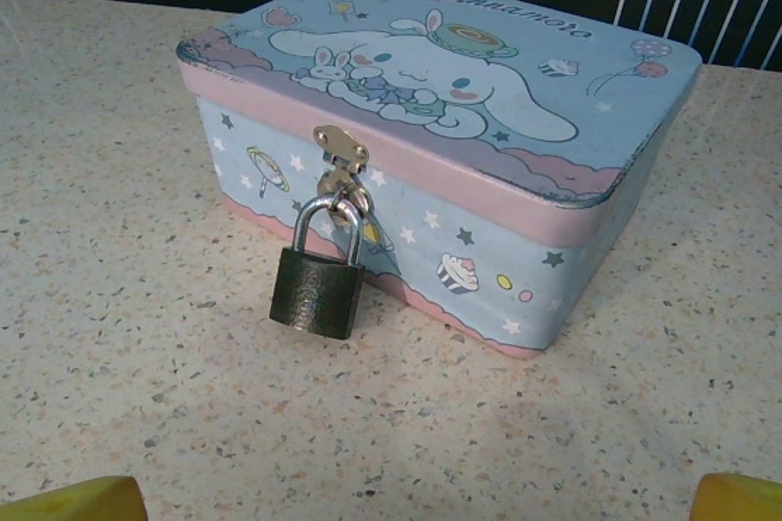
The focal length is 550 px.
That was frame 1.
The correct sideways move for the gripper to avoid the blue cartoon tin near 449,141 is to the left.
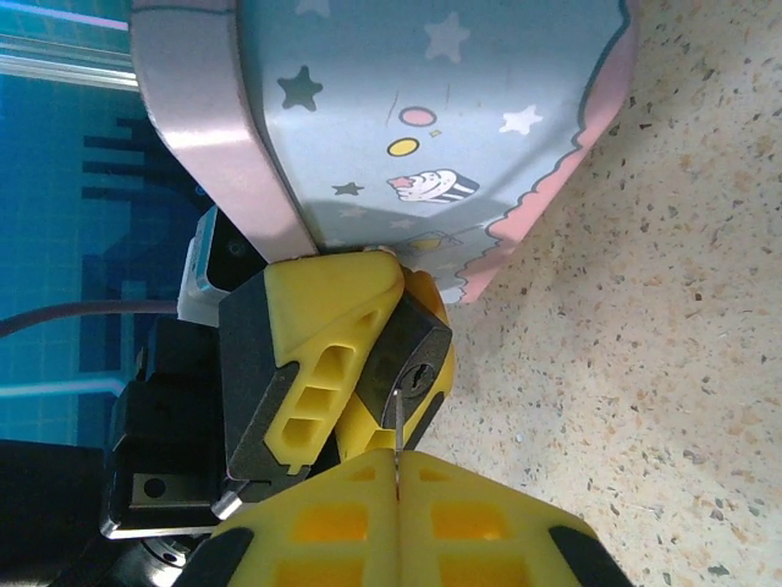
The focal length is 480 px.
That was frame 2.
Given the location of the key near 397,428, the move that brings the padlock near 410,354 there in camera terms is 3 millimeters to the left, 19 millimeters down and 4 millimeters forward.
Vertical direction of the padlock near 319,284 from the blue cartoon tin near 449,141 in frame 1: down
